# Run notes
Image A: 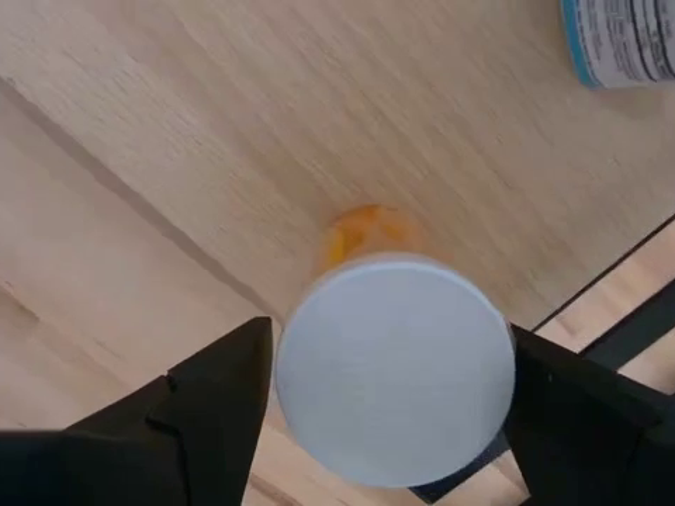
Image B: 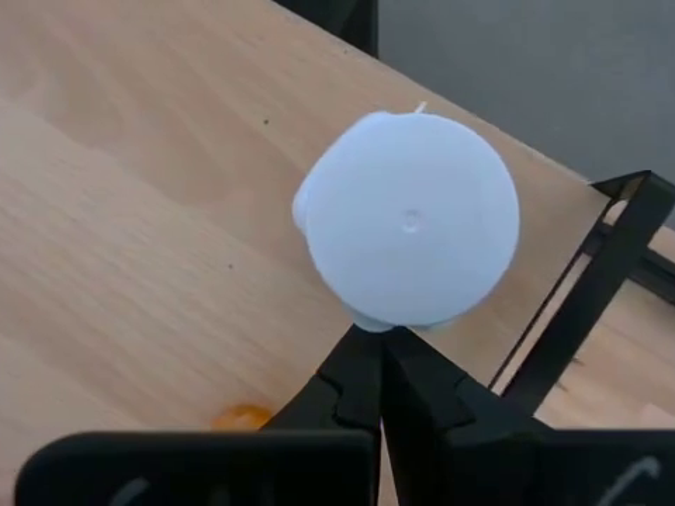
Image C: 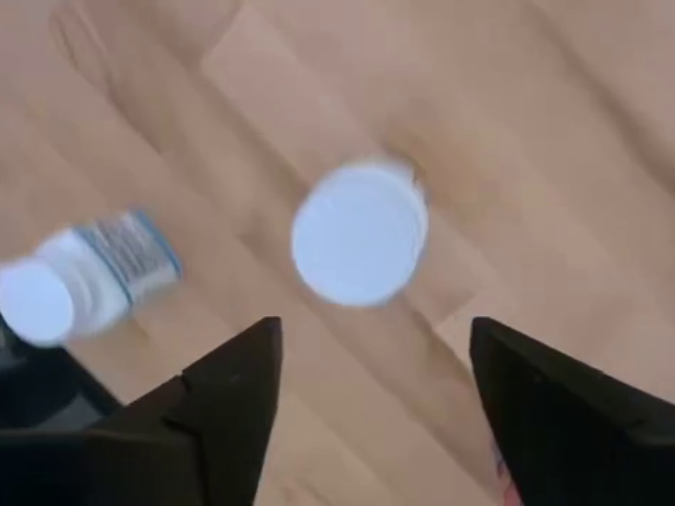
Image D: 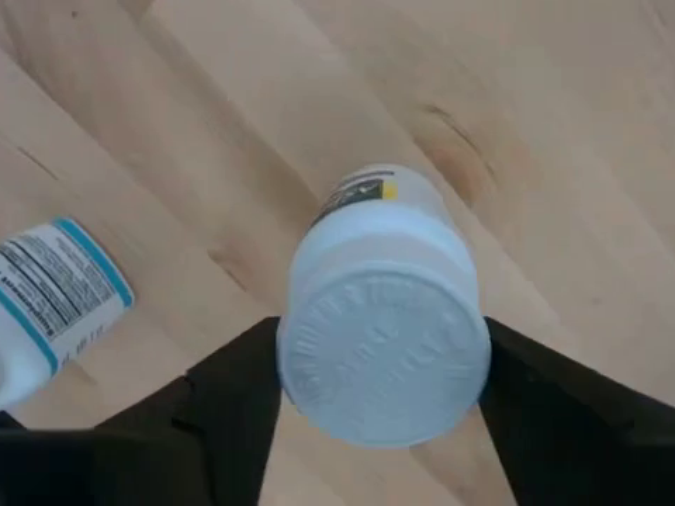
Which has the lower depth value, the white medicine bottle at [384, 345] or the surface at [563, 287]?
the white medicine bottle at [384, 345]

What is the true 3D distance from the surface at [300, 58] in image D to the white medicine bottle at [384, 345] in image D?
11.5 cm

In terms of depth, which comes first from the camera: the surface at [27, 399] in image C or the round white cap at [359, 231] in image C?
the round white cap at [359, 231] in image C

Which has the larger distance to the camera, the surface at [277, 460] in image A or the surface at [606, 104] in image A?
the surface at [277, 460] in image A

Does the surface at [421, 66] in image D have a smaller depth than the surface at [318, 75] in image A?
no

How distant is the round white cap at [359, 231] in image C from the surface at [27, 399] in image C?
30.0 cm

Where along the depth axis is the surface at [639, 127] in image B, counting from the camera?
102.7 cm

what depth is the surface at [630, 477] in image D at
5.6 cm

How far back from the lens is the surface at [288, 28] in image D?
15.7 cm

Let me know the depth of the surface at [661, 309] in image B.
30.0 cm

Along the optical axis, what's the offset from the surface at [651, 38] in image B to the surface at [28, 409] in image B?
-83.7 cm

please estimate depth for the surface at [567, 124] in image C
21.3 cm

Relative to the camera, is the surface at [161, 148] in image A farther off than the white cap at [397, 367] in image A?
yes

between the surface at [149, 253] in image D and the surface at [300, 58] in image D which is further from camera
the surface at [149, 253] in image D

